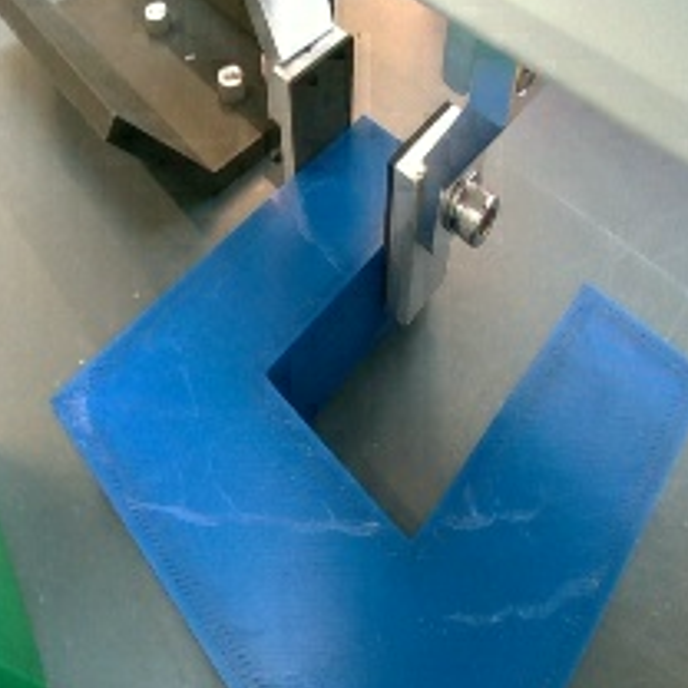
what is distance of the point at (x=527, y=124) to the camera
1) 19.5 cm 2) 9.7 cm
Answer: 1
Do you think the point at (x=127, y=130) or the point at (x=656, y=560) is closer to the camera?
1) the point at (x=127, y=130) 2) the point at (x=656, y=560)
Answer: 2
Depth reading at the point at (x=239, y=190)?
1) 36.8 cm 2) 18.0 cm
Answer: 2
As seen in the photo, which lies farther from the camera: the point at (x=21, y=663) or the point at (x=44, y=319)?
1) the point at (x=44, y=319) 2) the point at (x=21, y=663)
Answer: 1
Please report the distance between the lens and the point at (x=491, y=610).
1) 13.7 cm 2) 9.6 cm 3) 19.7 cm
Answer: 2
